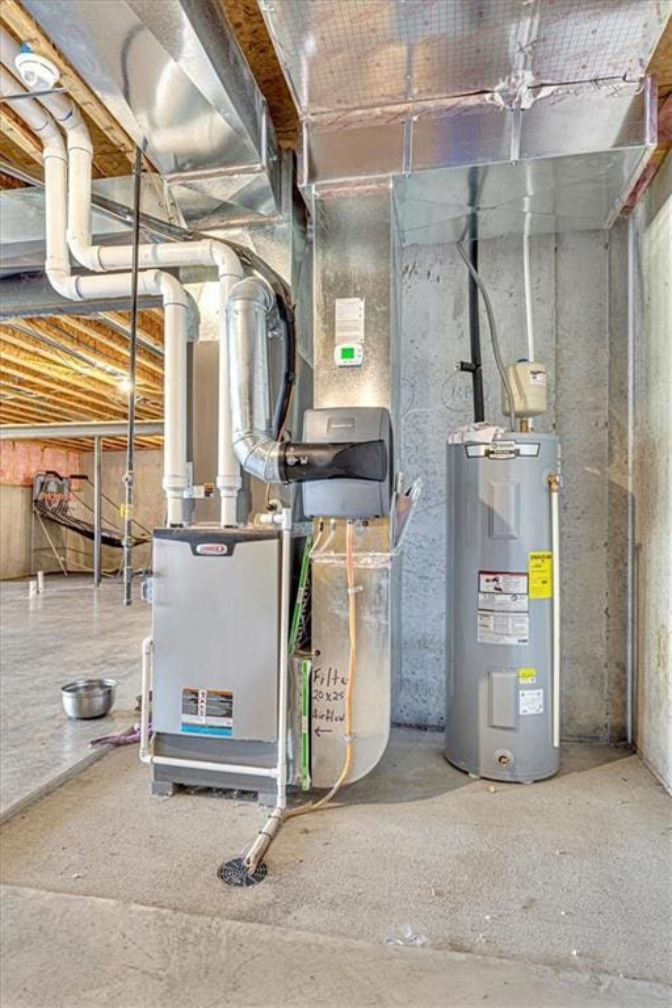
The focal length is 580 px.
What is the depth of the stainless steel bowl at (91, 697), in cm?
317.0
